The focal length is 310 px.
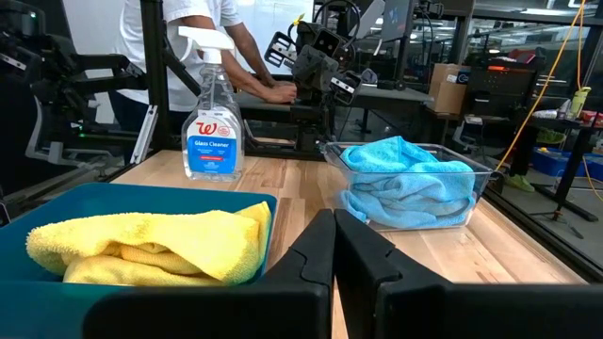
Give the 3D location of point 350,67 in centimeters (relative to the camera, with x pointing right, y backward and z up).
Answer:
(8.8, -61.6, 20.9)

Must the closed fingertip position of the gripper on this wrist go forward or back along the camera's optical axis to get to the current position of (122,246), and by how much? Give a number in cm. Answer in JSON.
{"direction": "forward", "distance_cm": 15.5}

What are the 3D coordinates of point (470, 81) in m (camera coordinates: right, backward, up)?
(1.292, -2.392, 0.706)

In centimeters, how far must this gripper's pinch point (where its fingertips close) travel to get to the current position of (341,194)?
38.7

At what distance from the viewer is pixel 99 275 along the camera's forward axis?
0.825 feet

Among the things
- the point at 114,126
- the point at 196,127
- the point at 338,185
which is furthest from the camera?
the point at 114,126

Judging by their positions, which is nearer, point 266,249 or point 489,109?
point 266,249

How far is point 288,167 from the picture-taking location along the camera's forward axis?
2.370ft

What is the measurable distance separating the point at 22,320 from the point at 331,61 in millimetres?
519

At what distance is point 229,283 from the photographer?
0.966 ft

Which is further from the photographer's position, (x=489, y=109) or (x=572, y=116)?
(x=572, y=116)

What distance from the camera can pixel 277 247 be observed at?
16.37 inches

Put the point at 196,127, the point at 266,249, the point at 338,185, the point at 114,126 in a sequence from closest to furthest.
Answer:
the point at 266,249, the point at 196,127, the point at 338,185, the point at 114,126

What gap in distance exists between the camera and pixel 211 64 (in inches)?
21.44

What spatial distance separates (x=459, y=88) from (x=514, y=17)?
196.9 centimetres

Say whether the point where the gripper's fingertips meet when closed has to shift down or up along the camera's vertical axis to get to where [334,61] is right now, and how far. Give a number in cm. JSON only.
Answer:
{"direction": "up", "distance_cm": 21.8}

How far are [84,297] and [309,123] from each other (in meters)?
0.591

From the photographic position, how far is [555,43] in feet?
11.808

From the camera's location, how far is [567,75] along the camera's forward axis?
10.306ft

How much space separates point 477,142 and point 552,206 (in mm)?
1102

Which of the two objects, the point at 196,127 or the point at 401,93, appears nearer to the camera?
the point at 196,127

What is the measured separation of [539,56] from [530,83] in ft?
0.656

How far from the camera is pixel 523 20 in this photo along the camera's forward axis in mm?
3573

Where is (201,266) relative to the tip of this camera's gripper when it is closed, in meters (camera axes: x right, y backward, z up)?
(-0.106, -0.167, -0.069)

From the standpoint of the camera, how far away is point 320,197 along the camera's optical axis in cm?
57.7

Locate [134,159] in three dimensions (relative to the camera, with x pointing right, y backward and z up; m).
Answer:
(-0.388, -0.682, 0.026)

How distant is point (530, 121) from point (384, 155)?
2.910m
